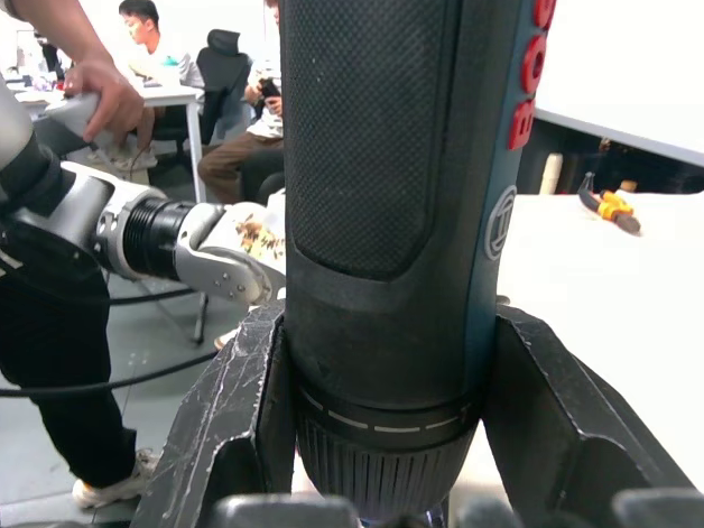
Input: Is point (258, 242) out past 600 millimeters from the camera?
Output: nope
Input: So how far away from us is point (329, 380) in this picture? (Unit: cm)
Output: ~7.2 centimeters
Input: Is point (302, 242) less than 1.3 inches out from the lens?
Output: nope
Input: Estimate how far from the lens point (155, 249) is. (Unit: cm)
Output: ~28.8 centimeters
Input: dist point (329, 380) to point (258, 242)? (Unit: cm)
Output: ~21.5 centimeters
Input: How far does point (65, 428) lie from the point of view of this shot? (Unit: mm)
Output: ~806 millimeters
